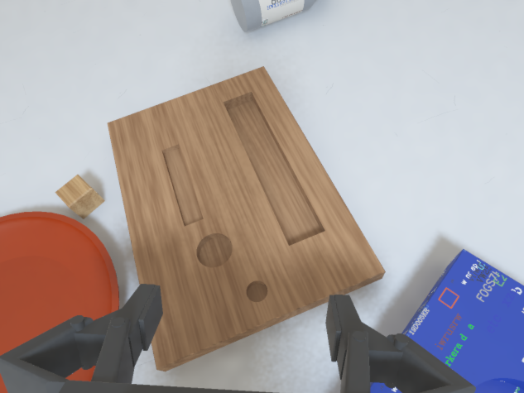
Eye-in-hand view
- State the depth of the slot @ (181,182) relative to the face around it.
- around 0.5 centimeters
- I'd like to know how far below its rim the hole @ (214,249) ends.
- around 0.7 centimeters
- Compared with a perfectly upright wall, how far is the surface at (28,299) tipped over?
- around 90°
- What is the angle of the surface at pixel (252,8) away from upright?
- around 16°
